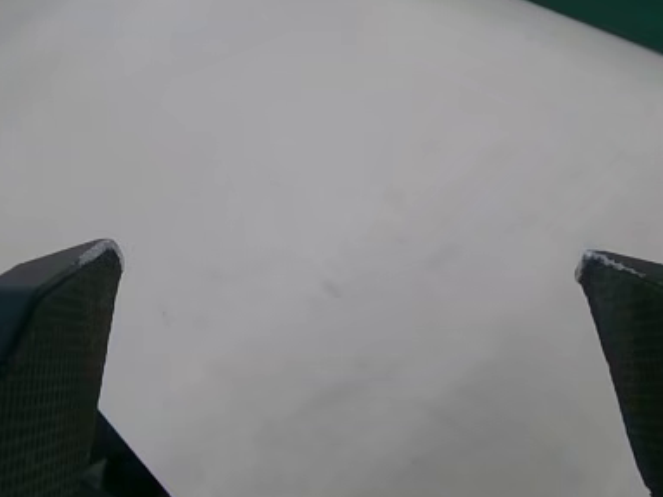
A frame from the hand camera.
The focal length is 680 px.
Input: What's the distance from my viewpoint to the spot at (644, 116)?
Options: 211 mm | 443 mm
Output: 211 mm
Input: Camera-to-spot at (511, 161) range?
Options: 885 mm | 434 mm | 1802 mm | 213 mm
Output: 213 mm
Input: Where along the depth axis is the spot at (94, 193), counting from the camera?
Options: 65 mm | 157 mm | 101 mm | 244 mm
Output: 244 mm
